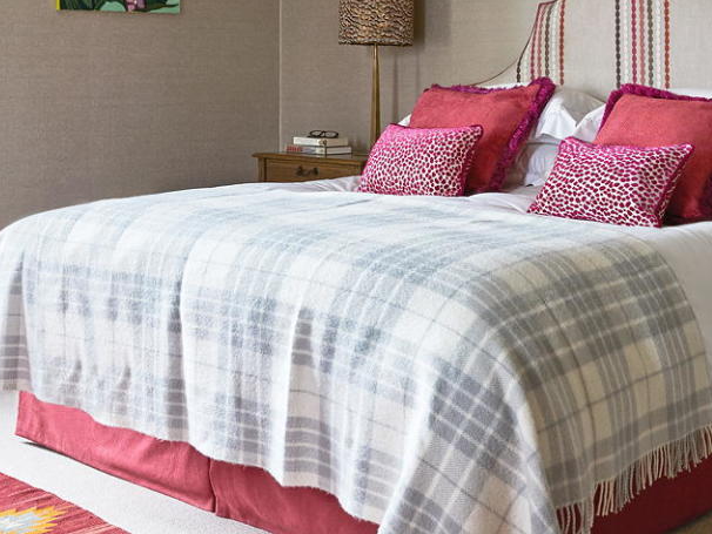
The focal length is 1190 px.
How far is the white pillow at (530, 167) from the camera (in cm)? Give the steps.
Edge pixels: (506, 187), (560, 139)
True span: about 25.9 cm
Span in the image = sqrt((560 - 506)^2 + (187 - 139)^2) = 72 px
Distance = focal length * true span / span in the image = 1190 * 25.9 / 72 = 428.1 cm
